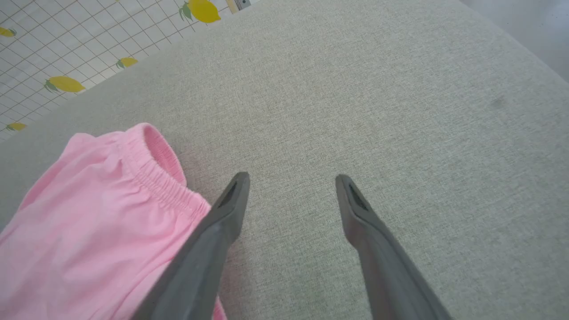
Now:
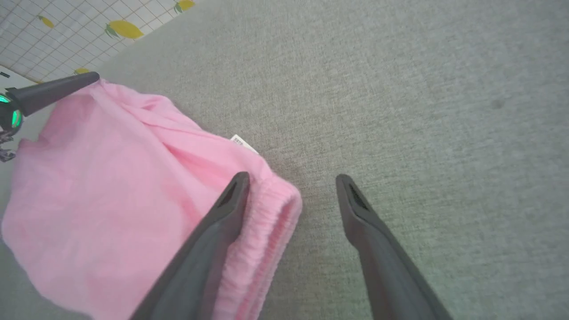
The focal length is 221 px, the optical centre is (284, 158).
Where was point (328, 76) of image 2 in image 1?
[218, 107]
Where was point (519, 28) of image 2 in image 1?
[314, 73]
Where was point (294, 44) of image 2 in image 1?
[199, 90]
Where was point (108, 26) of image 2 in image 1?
[48, 81]
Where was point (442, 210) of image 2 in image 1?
[272, 170]
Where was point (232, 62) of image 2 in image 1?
[158, 103]
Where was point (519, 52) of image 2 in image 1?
[313, 86]
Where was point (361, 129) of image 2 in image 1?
[234, 135]
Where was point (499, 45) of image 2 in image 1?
[304, 83]
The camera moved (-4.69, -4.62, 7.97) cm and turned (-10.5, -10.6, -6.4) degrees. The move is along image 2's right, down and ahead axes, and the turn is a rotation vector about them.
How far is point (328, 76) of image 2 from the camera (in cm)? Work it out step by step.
Match in image 1: (218, 107)
Lens distortion: small
With the camera's turn undone = (218, 107) rotated by (10.5, 10.6, 6.4) degrees = (266, 59)
Shift in x = 266 - 328 = -62 px
Pixels from centre = 266 - 284 = -18 px
Depth = (focal length × move right - pixels from centre × move ahead) / shift = (221 × (-4.69) - (-18) × 7.97) / (-62) = (-1036.49 - (-143.46)) / (-62) = -893.03 / (-62) = 14.4 cm
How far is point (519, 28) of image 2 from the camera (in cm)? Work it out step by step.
Match in image 1: (314, 73)
Lens distortion: too large to triangulate
Depth ≈ 11.1 cm
